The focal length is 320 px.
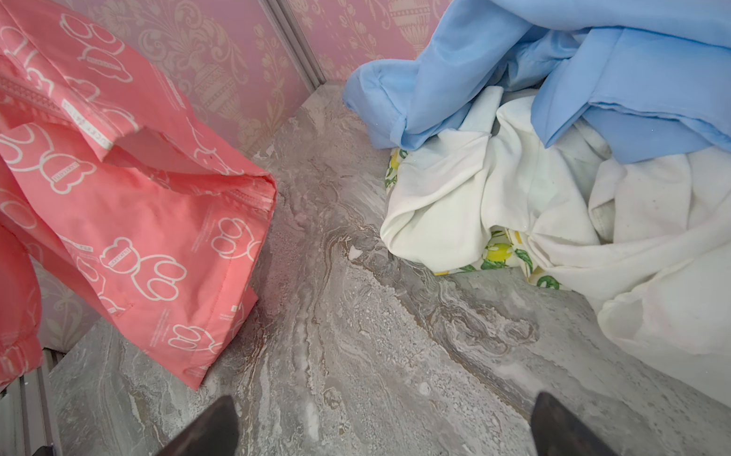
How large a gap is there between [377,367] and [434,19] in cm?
48.1

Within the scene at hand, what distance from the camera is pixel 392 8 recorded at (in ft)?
1.735

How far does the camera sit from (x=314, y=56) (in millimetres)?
752

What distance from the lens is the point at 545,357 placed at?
0.253 m

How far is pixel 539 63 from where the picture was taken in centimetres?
31.2

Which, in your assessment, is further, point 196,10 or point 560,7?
point 196,10

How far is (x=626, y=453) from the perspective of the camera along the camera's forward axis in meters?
0.203

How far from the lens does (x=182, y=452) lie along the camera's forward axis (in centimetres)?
7.3

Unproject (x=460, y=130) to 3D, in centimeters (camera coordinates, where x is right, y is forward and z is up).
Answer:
(11.9, 38.5, 11.3)

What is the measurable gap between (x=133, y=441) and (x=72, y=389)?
0.610ft

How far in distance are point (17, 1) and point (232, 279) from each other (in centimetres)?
24.3

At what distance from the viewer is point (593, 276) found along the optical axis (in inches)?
8.12

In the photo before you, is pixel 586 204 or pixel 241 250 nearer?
pixel 586 204

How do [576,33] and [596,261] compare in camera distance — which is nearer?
[596,261]

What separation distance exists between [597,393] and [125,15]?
77.7cm

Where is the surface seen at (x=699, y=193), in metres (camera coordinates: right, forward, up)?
(0.197, 0.177, 0.019)

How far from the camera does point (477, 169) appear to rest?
0.979ft

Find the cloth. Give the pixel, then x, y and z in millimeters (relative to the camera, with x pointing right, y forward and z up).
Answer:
(99,175), at (-224, 280, 41)
